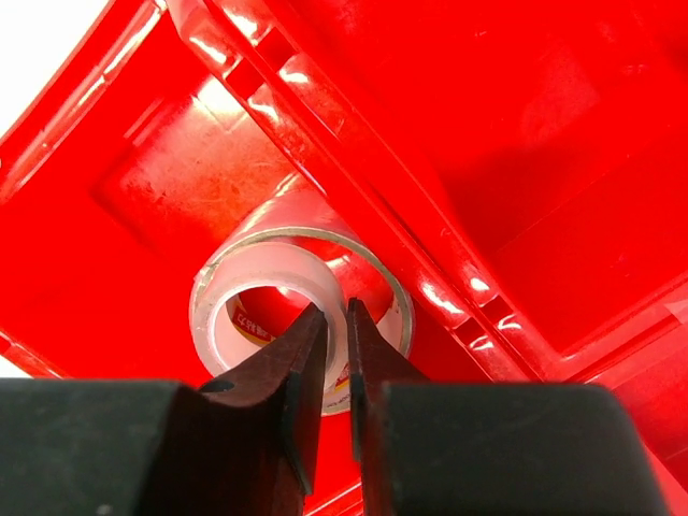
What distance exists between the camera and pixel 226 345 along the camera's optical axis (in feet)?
0.53

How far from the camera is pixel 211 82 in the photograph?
0.17 metres

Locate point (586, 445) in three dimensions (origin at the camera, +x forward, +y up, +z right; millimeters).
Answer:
(31, -14, 17)

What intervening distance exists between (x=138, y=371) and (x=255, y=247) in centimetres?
6.4

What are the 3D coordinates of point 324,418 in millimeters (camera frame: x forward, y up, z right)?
(177, -69, -12)

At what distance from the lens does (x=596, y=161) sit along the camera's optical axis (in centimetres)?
17.7

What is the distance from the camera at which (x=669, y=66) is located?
0.16m

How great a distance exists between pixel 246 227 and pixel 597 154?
14.7 centimetres

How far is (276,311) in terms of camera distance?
193 millimetres

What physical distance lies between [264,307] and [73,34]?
0.13 metres

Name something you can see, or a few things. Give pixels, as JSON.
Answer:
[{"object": "clear tape ring", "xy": [253, 291]}]

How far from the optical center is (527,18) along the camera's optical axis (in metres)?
0.16

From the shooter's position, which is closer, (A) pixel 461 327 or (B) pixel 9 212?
(A) pixel 461 327

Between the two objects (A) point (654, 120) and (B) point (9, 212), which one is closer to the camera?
(B) point (9, 212)

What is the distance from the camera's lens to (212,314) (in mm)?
147

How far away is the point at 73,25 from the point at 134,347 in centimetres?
12.8

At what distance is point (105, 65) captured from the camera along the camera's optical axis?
0.13 metres

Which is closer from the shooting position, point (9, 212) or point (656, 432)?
point (9, 212)
